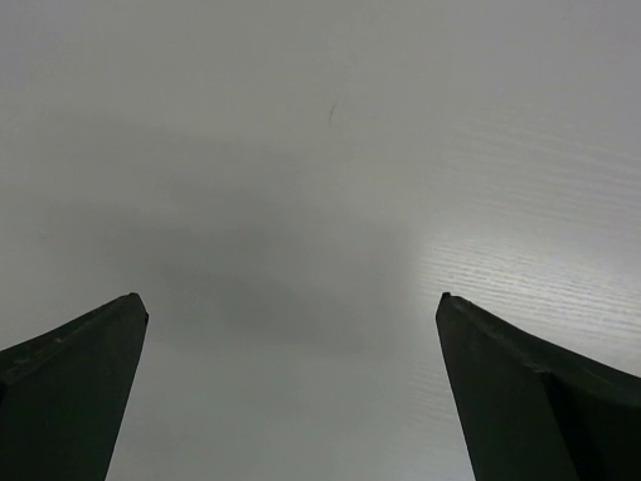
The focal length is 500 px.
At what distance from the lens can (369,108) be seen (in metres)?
0.311

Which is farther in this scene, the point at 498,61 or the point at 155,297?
the point at 155,297

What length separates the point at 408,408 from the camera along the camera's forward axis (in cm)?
30.7

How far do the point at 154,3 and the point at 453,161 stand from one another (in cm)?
22.4

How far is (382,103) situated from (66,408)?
0.257 metres

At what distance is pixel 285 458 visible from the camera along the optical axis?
0.315 m

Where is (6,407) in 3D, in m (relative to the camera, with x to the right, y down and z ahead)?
(-0.054, 0.029, 0.082)

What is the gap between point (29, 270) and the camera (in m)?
0.335

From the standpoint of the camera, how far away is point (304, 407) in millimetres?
314

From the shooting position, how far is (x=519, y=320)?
0.985 ft

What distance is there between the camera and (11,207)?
1.104 ft

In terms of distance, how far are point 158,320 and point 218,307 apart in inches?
1.68

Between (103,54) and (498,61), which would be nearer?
(498,61)

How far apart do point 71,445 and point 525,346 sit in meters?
0.098

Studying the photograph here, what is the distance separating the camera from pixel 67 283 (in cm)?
33.2

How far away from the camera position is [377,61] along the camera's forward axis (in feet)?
1.018

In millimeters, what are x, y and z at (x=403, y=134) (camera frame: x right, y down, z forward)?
(52, -66, 308)

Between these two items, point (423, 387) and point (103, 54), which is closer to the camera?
point (423, 387)

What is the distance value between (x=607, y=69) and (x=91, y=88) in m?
0.329

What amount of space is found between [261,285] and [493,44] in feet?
0.679

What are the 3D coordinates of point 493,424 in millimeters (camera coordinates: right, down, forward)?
(37, 40, 107)
